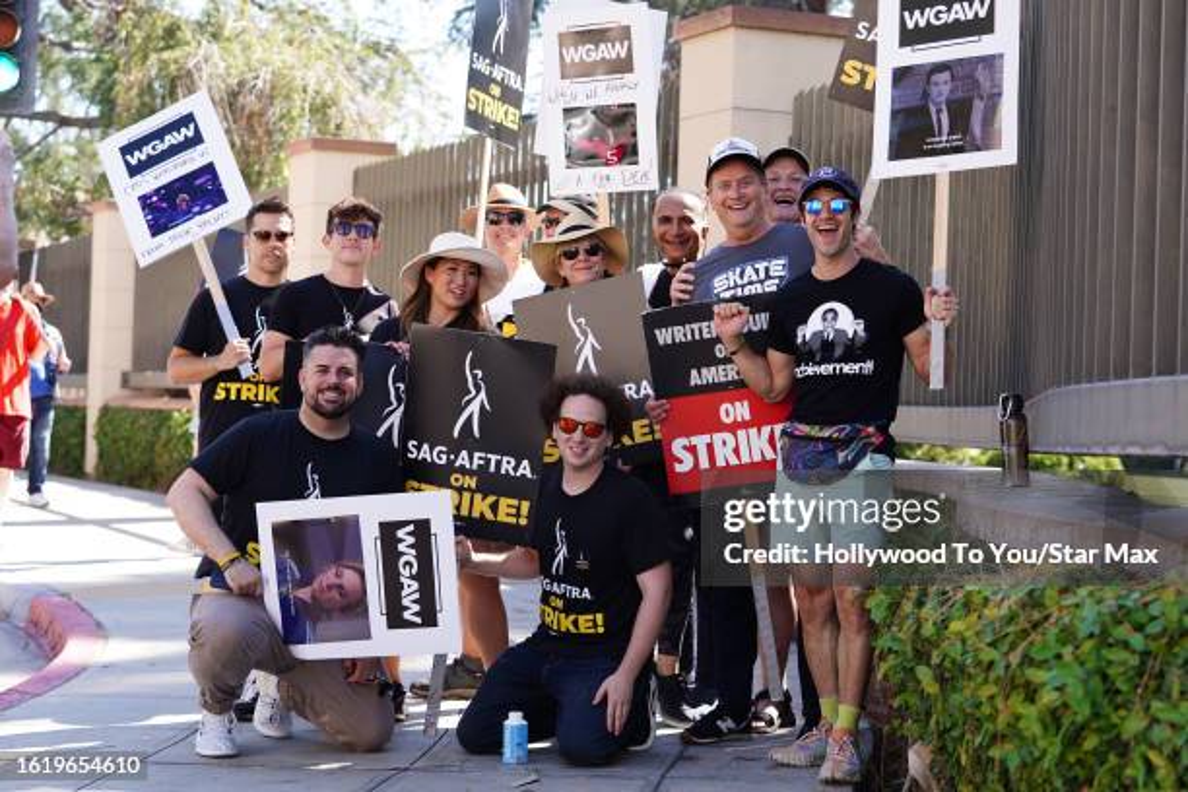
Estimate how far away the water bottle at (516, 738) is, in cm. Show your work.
Edges: (516, 711), (514, 765)
True size ≈ 19.1 cm
Size in pixels = √((516 − 514)² + (765 − 711)²) = 54 px
Focal length ≈ 1900 px
Depth = focal length × true size ÷ size in pixels = 1900 × 19.1 ÷ 54 = 672.0 cm
